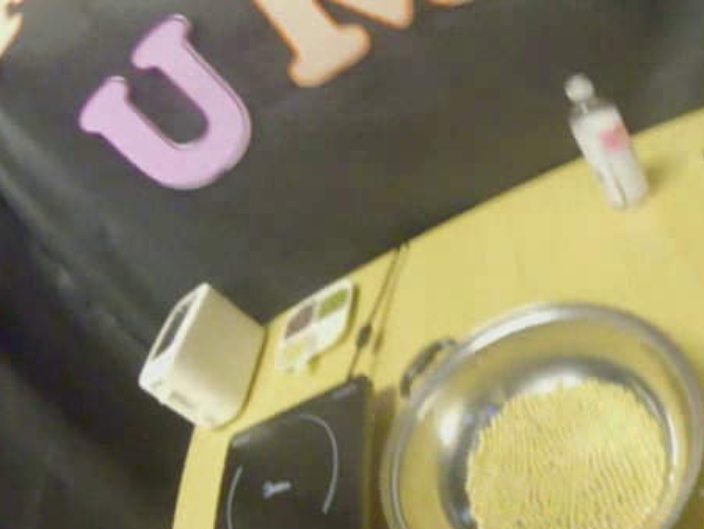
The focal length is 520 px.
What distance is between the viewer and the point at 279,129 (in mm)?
767

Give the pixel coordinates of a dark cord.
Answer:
(381, 302)

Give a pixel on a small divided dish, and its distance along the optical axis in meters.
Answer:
(314,324), 0.820 meters

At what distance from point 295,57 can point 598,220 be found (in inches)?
20.17

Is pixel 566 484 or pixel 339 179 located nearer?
pixel 566 484

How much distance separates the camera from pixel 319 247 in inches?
34.87

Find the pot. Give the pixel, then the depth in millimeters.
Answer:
(544, 445), 391 millimeters

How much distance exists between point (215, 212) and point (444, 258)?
1.354 feet

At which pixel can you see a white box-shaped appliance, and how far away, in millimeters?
(203,357), 814 millimeters

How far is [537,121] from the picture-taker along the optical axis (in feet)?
2.329

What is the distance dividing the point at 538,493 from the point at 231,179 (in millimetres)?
695

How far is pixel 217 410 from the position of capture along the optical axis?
799mm

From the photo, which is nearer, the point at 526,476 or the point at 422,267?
the point at 526,476

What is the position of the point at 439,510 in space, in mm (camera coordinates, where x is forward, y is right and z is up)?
(390, 61, -240)

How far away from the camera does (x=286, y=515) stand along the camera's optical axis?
48.7 centimetres

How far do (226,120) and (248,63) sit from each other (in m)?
0.104

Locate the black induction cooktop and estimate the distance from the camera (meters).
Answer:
[297, 517], 0.476 meters

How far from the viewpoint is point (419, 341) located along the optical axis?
62.9cm

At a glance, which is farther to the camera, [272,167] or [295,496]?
[272,167]

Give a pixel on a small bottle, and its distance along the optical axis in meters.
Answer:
[609, 145], 0.518 meters

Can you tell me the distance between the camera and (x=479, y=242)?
71.8cm

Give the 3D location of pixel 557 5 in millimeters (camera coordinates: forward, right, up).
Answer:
(602, 237, 433)

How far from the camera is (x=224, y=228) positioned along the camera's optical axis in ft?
2.889
